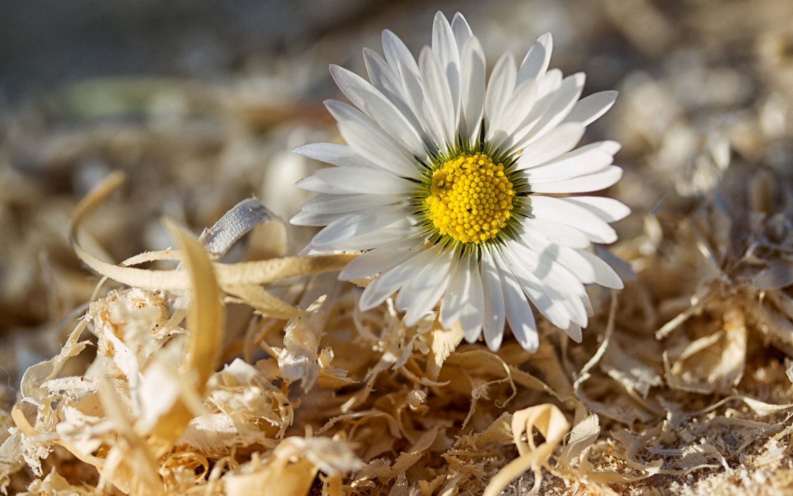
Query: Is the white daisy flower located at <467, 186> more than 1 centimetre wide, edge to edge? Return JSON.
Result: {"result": true}
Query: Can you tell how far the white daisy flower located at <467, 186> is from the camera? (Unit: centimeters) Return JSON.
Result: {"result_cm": 6.4}
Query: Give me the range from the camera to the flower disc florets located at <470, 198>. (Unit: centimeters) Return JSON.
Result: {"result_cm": 6.4}
